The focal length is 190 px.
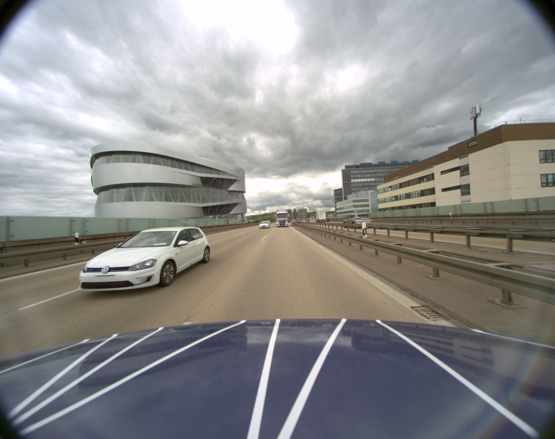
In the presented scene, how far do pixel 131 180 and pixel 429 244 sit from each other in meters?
87.6

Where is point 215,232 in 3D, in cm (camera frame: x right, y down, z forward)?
(-973, 160, 2991)

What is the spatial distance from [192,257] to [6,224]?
325 inches

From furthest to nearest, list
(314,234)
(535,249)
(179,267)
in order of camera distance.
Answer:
(314,234)
(535,249)
(179,267)

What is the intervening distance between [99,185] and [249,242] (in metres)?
85.5

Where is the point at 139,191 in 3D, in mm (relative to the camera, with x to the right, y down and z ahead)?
(-51473, -11134, 72145)

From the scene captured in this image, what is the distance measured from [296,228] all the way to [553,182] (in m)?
45.9

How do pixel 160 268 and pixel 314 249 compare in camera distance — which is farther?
pixel 314 249

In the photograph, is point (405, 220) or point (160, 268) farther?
point (405, 220)

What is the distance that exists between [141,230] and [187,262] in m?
12.3

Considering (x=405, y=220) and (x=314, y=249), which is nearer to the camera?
(x=314, y=249)

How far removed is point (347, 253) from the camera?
793 cm

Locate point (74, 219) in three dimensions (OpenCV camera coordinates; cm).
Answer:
(-1073, -13, 1023)

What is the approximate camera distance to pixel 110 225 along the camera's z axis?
1237cm

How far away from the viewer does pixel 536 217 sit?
13.9 metres

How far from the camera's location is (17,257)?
23.0ft

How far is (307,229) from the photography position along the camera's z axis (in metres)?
23.2

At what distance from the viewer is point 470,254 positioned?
5296 mm

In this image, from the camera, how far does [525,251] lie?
5.89 metres

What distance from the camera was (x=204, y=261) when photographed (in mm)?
7161

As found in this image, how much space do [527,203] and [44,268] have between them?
3021 cm

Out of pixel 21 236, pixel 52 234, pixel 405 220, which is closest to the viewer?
pixel 21 236

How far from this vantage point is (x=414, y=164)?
68.9 meters
